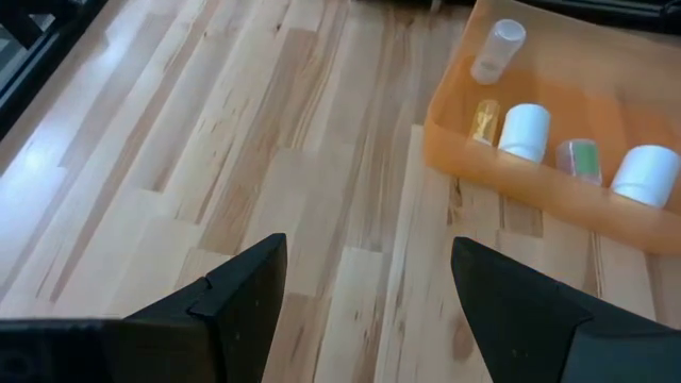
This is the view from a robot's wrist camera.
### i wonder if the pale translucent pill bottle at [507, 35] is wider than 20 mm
yes

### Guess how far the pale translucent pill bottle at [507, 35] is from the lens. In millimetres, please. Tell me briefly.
329 mm or so.

